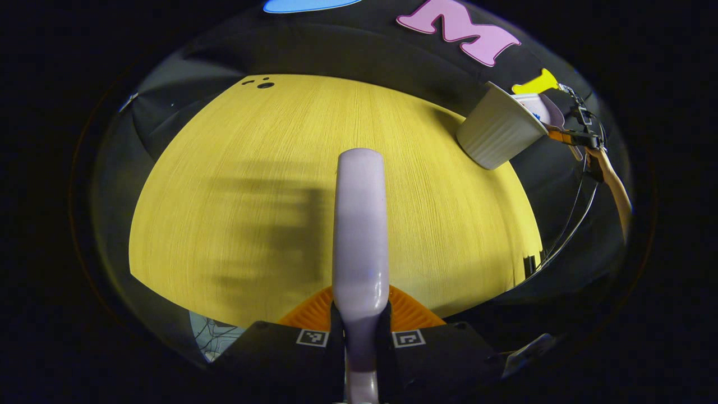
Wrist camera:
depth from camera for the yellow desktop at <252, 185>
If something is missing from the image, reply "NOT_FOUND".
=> 9.4 inches
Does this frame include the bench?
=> no
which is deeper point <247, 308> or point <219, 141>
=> point <219, 141>
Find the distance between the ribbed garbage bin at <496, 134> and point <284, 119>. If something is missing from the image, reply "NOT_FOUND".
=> 18.8 inches
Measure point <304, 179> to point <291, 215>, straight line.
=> 2.7 inches
